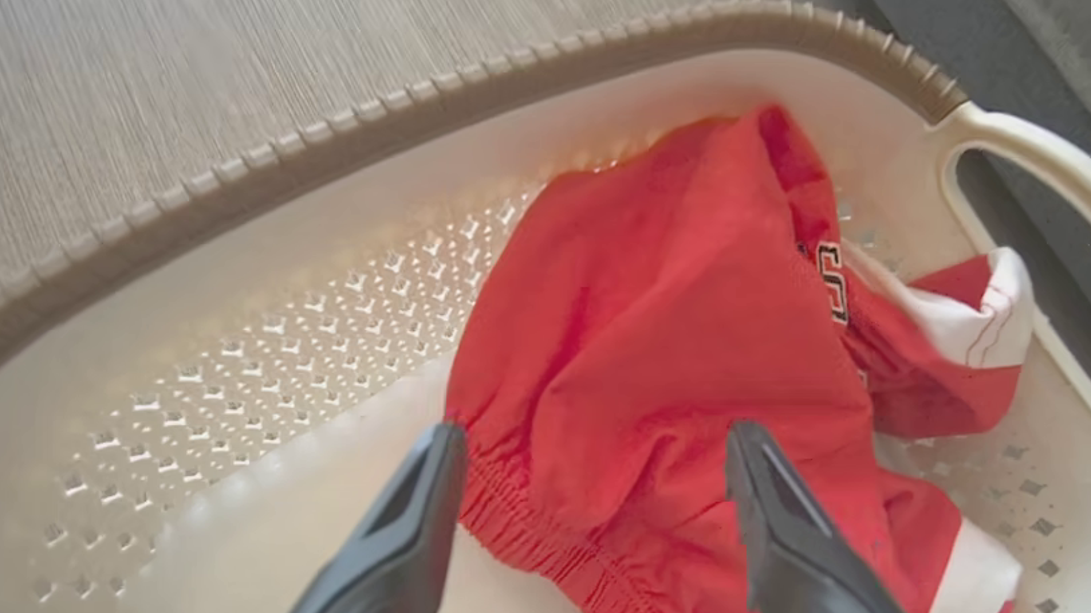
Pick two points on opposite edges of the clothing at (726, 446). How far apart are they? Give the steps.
True size ~ 16.6 cm
Opposite edges: (550, 578), (979, 258)
Apparent size = sqrt((979 - 550)**2 + (578 - 258)**2) = 535 px
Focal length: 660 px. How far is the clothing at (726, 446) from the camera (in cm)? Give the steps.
Distance = focal length * true size / apparent size = 660 * 16.6 / 535 = 20.5 cm
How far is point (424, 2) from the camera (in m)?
0.344
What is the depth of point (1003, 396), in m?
0.208
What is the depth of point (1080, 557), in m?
0.211
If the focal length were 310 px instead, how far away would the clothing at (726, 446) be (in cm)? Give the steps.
Distance = focal length * true size / apparent size = 310 * 16.6 / 535 = 9.6 cm
